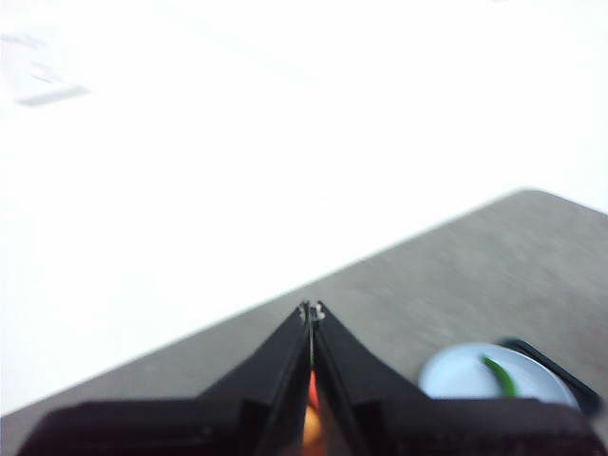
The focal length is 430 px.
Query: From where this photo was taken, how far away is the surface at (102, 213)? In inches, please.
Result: 26.1 in.
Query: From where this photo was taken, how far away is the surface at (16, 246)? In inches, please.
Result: 24.3 in.
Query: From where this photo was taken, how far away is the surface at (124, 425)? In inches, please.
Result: 2.1 in.
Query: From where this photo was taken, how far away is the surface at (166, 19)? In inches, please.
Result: 24.1 in.
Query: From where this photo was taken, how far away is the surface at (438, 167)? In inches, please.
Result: 37.4 in.
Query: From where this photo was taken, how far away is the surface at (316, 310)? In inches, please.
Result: 4.9 in.
